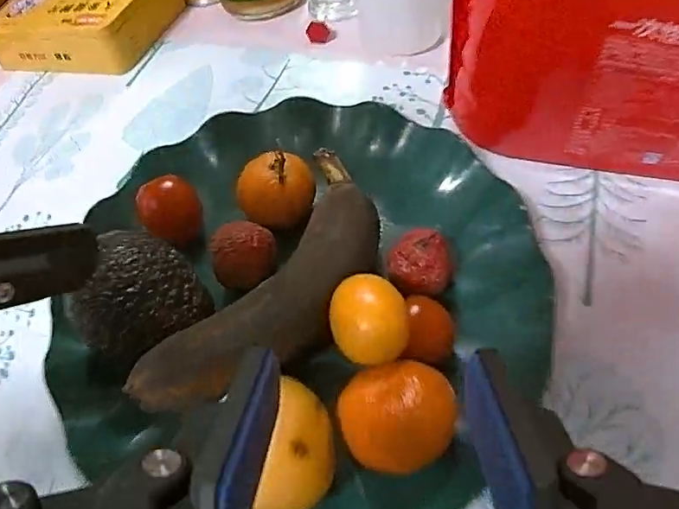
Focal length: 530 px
Camera's view: is rightward or leftward the way to push the dark avocado so it ends up touching the yellow citrus?
a: leftward b: rightward
Answer: b
For a close-range photo scan at the same distance, which of the yellow citrus or the yellow tin at column 85, row 19 would take fewer shots to cover completely?
a: the yellow tin b: the yellow citrus
Answer: b
Which direction, left or right as seen in the image, should the yellow citrus be nudged to get it closer to the tomato at column 169, row 209?
a: left b: right
Answer: a
Suppose you trimmed away the left half of the picture. Would most of the dark avocado remain?
a: yes b: no
Answer: b
